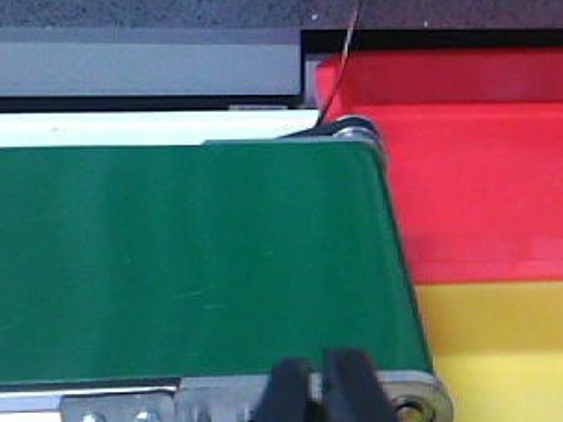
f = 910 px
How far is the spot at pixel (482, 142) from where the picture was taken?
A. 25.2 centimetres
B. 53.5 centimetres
B
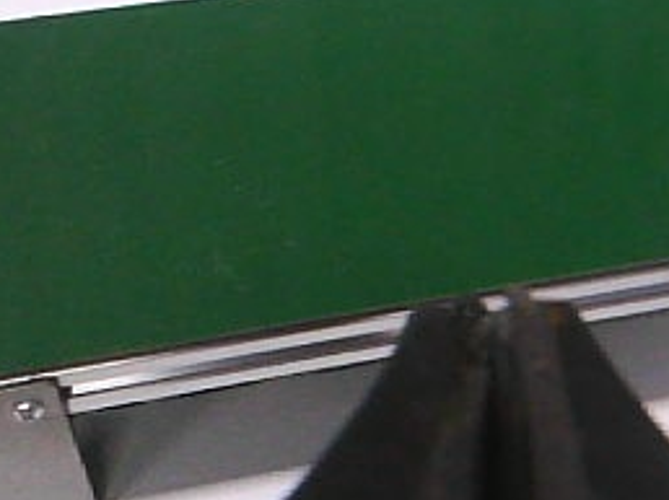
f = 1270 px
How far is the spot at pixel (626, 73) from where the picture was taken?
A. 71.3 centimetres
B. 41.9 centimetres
B
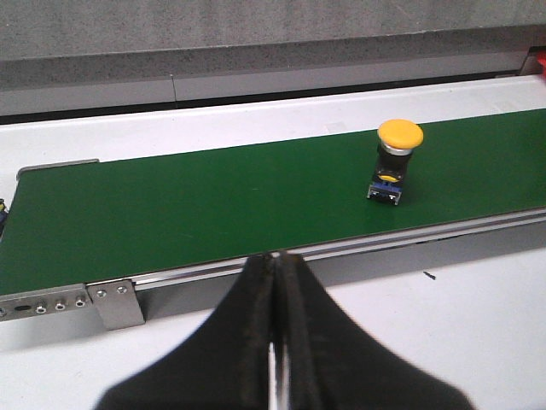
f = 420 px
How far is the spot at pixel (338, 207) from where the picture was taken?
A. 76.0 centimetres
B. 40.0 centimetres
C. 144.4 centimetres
B
